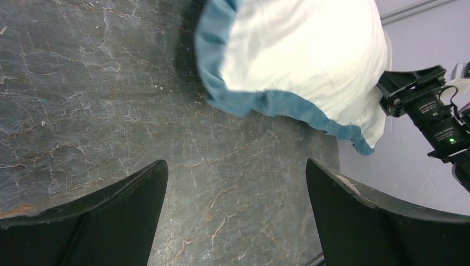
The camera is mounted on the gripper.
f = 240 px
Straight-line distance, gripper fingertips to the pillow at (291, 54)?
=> Around 0.204 meters to the pillow.
